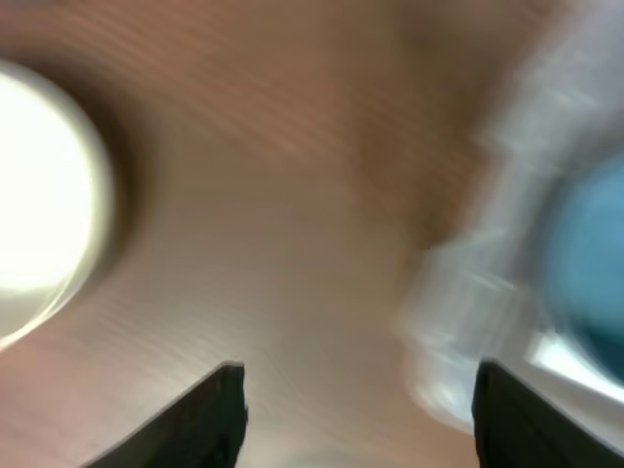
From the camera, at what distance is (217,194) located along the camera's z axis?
1.089ft

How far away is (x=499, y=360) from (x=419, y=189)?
15.6cm

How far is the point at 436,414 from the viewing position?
12.98 inches

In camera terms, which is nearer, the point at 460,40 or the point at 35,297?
the point at 35,297

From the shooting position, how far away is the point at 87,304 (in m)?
0.322

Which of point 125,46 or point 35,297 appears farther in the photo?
point 125,46

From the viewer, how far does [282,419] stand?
1.064 ft

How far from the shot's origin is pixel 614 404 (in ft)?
1.100

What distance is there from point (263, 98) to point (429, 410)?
28.1cm

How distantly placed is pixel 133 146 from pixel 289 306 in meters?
0.169

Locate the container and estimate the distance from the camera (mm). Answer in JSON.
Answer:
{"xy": [451, 312], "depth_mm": 334}

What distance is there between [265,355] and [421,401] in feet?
0.424

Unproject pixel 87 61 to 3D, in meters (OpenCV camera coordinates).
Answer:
(-0.168, -0.130, 0.332)

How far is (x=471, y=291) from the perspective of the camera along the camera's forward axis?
33.5 centimetres

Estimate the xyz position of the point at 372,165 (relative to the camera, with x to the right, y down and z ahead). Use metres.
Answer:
(0.049, -0.055, 0.339)

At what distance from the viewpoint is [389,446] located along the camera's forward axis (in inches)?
12.88

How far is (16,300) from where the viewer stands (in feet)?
0.990

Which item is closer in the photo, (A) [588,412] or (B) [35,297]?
(B) [35,297]
